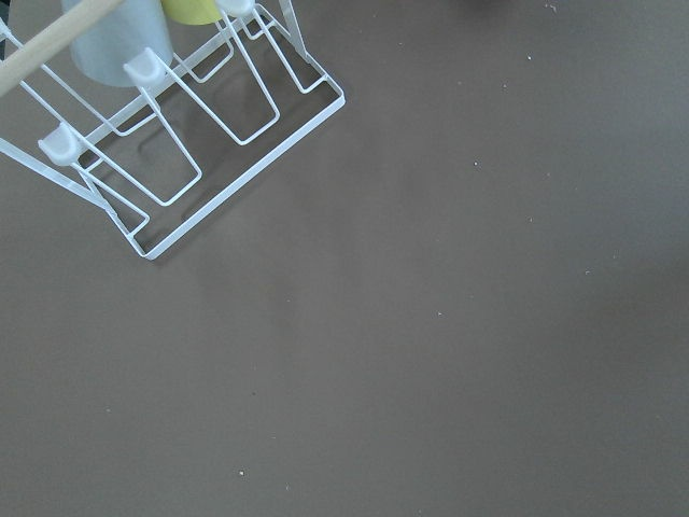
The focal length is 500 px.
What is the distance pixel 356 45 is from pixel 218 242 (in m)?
0.222

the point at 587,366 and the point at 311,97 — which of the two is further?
the point at 311,97

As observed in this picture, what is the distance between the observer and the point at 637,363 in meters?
0.383

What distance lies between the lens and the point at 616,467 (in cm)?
37.0

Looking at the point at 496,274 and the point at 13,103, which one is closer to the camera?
the point at 496,274

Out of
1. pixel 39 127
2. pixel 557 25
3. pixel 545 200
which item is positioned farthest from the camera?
pixel 39 127

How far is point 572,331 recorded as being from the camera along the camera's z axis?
1.290ft

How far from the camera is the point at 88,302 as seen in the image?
1.447ft

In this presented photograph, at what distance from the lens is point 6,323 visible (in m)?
0.445

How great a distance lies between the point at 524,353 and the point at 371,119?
238mm

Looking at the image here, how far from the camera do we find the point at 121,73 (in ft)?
1.219

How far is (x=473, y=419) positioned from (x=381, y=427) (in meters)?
0.071

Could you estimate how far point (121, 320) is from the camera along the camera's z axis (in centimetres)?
43.4

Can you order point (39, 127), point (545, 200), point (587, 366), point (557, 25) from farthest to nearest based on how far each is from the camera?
1. point (39, 127)
2. point (557, 25)
3. point (545, 200)
4. point (587, 366)

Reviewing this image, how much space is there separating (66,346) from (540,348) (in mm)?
399

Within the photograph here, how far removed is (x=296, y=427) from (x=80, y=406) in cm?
18.7

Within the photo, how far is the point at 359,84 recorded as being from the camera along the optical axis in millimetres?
457

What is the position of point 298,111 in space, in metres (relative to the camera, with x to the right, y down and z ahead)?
(-0.042, -0.137, 0.457)

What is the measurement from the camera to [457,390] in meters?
0.393

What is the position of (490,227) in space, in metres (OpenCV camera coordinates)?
(0.121, -0.028, 0.417)

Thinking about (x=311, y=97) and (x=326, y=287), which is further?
(x=311, y=97)

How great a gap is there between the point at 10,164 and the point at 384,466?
0.443 m

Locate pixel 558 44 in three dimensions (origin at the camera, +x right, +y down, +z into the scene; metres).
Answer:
(0.190, -0.193, 0.444)
